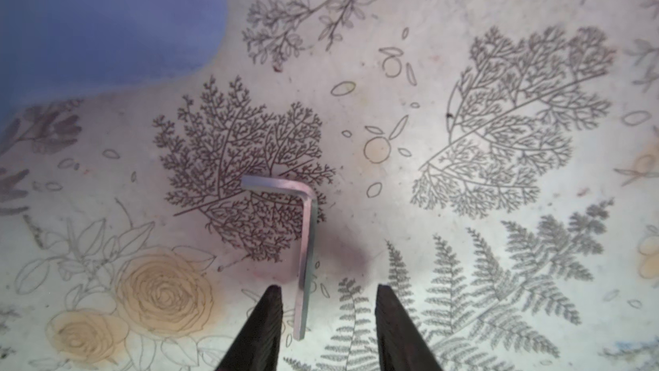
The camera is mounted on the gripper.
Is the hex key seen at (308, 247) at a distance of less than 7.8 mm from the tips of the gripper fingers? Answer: No.
